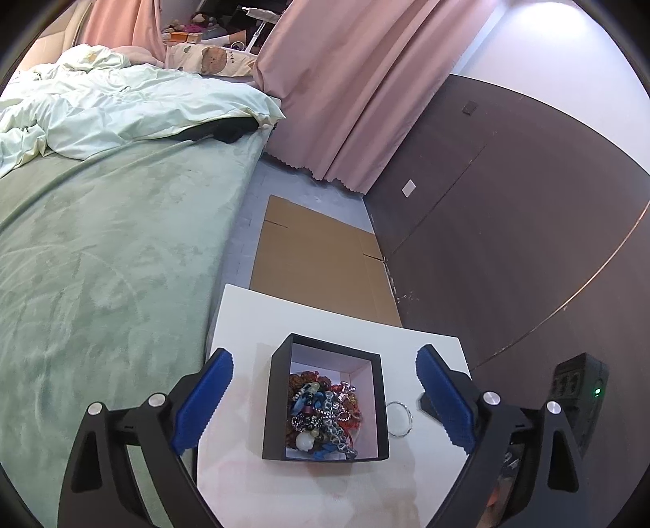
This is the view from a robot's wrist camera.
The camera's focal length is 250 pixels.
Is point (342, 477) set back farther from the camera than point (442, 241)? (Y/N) N
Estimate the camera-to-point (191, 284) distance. ~271 mm
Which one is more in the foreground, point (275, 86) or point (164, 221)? Point (164, 221)
